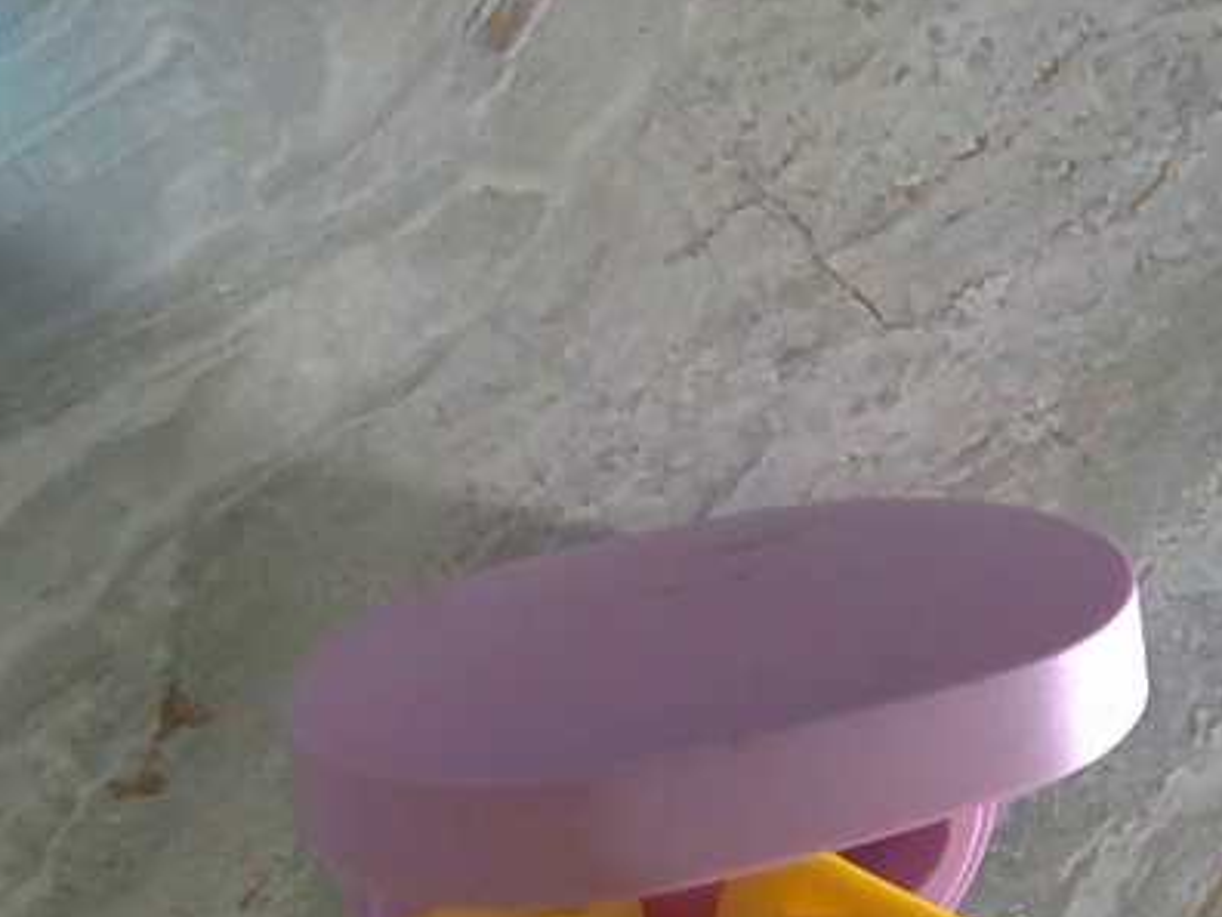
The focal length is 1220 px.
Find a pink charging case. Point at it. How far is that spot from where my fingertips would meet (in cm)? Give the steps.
Where the fingertips would meet: pixel (670, 914), depth ~ 9.3 cm
Pink charging case: pixel (714, 690), depth ~ 7.2 cm
Ahead = object depth - fingertip depth = 7.2 - 9.3 = -2.1 cm
Right of the fingertips ~ 0.2 cm
Down from the fingertips ~ -2.1 cm
Straight-line distance = sqrt(ahead**2 + right**2 + down**2) = sqrt((-2.1)**2 + 0.2**2 + (-2.1)**2) = 3.0 cm
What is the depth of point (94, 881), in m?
0.110
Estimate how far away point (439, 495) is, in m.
0.112
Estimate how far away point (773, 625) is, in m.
0.080
